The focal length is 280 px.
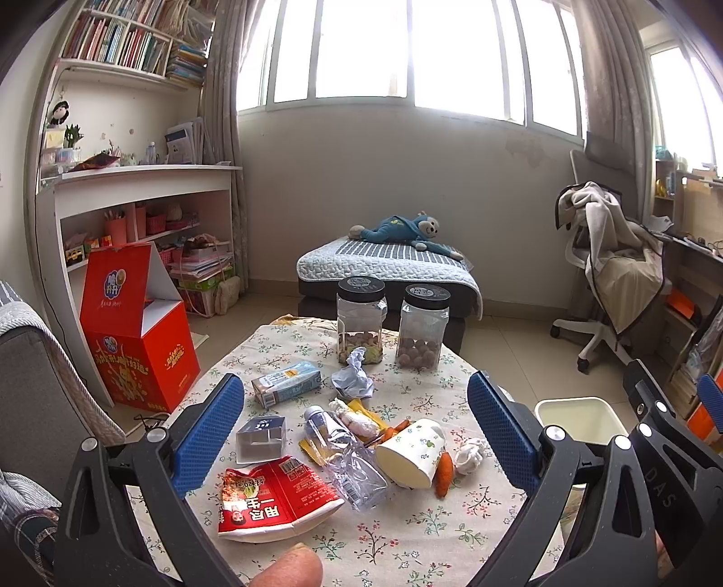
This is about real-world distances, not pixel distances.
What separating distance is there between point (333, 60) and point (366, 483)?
1.698m

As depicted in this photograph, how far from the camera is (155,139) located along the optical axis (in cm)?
99.6

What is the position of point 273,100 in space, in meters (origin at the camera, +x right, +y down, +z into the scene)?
(-0.445, -1.067, 1.170)

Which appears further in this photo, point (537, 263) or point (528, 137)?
point (537, 263)

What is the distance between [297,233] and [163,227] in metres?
0.713

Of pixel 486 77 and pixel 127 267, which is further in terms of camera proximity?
pixel 486 77

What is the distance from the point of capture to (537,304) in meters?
1.360

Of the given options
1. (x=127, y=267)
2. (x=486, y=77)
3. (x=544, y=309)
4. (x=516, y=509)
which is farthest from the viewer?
(x=544, y=309)

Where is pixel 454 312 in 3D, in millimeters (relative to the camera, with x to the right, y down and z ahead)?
(297, 40, 808)

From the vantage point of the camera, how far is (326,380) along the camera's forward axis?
0.515 metres

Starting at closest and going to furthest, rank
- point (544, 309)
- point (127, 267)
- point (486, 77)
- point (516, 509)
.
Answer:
point (516, 509), point (127, 267), point (486, 77), point (544, 309)

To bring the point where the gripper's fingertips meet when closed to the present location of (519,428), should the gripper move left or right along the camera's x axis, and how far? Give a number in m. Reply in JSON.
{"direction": "right", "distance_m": 0.053}

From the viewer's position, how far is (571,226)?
3.343 feet

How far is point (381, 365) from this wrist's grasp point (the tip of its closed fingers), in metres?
0.447

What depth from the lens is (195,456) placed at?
0.069 meters

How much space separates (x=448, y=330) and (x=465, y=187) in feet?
2.584

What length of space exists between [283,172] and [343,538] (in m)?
1.478

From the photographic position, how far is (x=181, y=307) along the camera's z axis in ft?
2.524

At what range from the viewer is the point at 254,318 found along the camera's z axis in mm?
1302

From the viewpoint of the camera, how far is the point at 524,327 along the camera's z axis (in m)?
1.289

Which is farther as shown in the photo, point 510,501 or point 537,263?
point 537,263

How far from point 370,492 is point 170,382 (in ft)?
2.340

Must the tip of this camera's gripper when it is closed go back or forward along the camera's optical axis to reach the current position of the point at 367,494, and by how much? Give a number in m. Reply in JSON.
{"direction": "forward", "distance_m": 0.129}

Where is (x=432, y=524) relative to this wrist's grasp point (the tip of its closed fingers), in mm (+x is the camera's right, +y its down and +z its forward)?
(93, 238, 116)

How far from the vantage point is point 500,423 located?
8.2 centimetres

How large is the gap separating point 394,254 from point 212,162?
1.083m

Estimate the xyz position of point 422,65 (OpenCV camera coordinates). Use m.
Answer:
(0.343, -1.203, 1.029)
